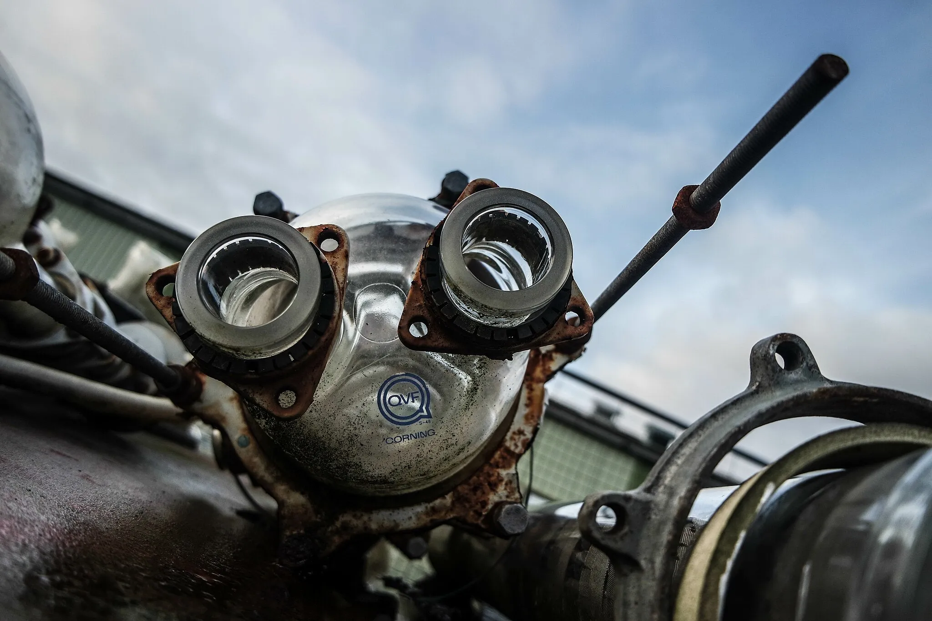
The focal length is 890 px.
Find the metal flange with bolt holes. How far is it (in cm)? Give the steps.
Pixel: (393, 515)
Endpoints: (223, 465), (516, 470)
Apparent size = sqrt((516 - 223)**2 + (470 - 465)**2) = 293 px
True size ~ 15.7 cm
Distance from the camera = focal length * true size / apparent size = 890 * 15.7 / 293 = 47.7 cm
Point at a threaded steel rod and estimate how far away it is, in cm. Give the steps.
Pixel: (733, 169)
Endpoints: (594, 313), (840, 58)
Apparent size = sqrt((840 - 594)**2 + (313 - 58)**2) = 354 px
True size ~ 14.4 cm
Distance from the camera = focal length * true size / apparent size = 890 * 14.4 / 354 = 36.2 cm
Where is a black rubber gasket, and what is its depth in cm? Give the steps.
Pixel: (263, 362)
Endpoints: (194, 356), (332, 315)
Apparent size = sqrt((332 - 194)**2 + (356 - 315)**2) = 144 px
True size ~ 6.0 cm
Distance from the camera = focal length * true size / apparent size = 890 * 6.0 / 144 = 37.1 cm
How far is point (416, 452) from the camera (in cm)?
43.7
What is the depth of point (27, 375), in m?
0.498
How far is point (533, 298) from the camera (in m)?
0.362
